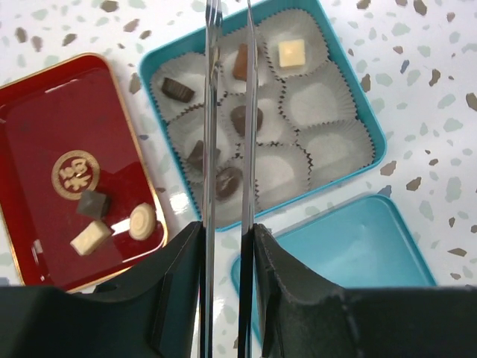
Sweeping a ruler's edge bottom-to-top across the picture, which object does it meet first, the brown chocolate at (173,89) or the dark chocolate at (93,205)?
the dark chocolate
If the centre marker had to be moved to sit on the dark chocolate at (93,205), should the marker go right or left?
left
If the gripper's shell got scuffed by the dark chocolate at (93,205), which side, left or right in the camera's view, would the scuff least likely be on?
right
